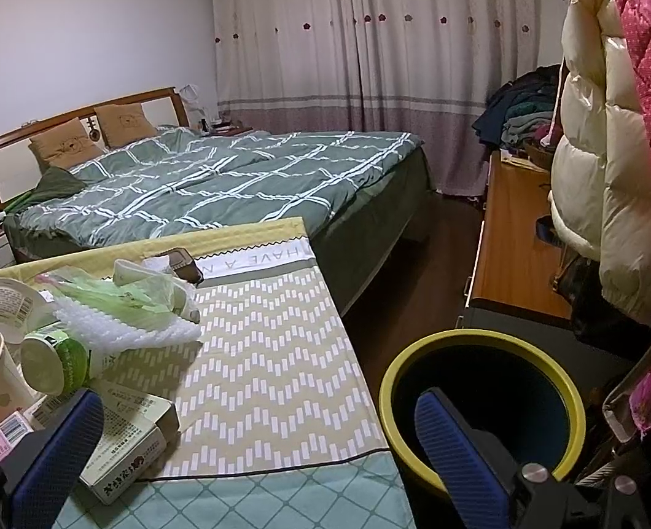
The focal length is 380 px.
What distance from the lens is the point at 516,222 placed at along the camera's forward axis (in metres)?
1.084

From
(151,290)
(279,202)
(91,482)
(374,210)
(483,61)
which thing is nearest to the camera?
(91,482)

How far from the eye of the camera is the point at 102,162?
206.7 cm

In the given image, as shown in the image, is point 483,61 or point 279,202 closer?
point 279,202

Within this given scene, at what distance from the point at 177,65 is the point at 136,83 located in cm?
51.5

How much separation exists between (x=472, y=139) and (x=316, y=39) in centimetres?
157.2

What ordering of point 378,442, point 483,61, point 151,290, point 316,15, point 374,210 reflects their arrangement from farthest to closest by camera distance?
point 316,15, point 483,61, point 374,210, point 151,290, point 378,442

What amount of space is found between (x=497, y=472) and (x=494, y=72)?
3.170 metres

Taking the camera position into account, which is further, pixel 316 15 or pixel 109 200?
pixel 316 15

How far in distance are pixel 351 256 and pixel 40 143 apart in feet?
7.128

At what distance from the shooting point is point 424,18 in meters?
2.488

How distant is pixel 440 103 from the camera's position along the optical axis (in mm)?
2758

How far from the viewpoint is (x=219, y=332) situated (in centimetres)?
39.2

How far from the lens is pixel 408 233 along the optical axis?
2.437 m

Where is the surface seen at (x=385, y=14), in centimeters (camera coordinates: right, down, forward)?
(58.6, -204.7, 259.6)

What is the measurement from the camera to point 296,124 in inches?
132.31

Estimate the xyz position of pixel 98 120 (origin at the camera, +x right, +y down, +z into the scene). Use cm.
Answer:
(-164.6, -112.6, 231.3)

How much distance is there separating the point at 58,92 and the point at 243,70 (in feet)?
5.965

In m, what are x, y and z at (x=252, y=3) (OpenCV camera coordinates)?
(-0.572, -2.523, 2.946)

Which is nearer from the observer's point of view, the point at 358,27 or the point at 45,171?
the point at 45,171

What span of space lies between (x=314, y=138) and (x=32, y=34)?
221.3 centimetres

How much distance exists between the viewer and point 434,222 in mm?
2623

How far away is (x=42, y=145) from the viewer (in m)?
1.886
